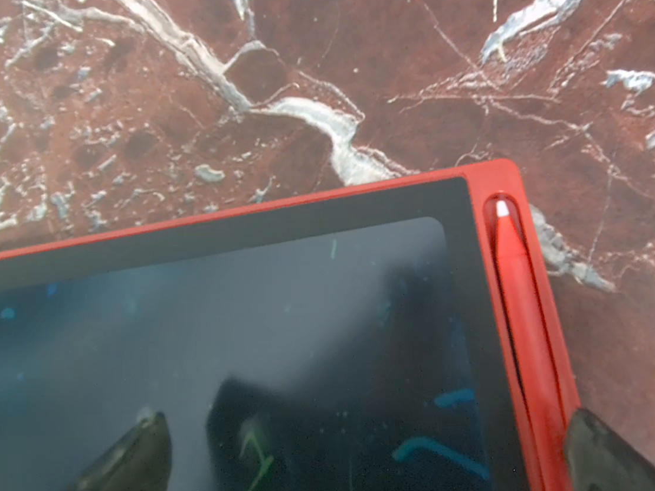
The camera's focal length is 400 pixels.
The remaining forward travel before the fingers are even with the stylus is 27 mm.
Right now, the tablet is 38 mm from the gripper tips.
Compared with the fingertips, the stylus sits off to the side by 41 mm right.
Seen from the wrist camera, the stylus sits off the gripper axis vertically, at 24 mm up.
